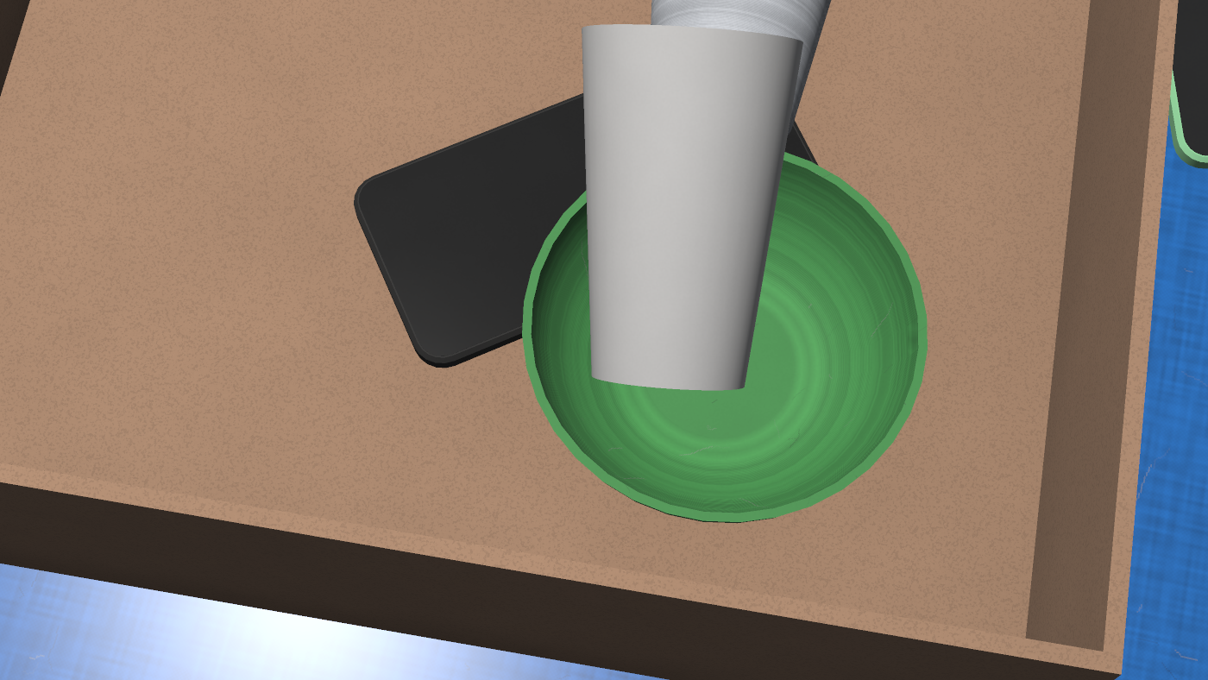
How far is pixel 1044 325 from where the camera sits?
27.45 inches

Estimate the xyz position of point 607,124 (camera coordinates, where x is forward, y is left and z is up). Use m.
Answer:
(0.607, -0.001, 0.066)

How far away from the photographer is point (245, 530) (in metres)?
0.558

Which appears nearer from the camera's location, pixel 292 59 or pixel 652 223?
pixel 652 223

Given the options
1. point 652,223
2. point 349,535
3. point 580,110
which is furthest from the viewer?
point 580,110

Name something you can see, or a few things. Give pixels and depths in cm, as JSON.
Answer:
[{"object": "cup", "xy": [681, 196], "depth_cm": 59.8}]

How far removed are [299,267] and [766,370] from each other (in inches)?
6.65

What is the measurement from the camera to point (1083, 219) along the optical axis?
680 mm

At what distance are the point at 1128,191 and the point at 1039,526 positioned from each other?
124 mm

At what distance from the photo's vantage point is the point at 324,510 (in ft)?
2.208

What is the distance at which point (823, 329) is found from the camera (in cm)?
68.6

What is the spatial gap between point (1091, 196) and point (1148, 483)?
0.101m

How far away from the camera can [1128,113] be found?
63.1cm

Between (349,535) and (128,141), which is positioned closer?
(349,535)

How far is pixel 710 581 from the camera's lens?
2.182 ft

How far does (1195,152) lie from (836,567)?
0.666ft

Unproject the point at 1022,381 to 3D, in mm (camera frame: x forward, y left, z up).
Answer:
(690, -145, -15)

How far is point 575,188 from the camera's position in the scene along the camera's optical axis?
0.705 m
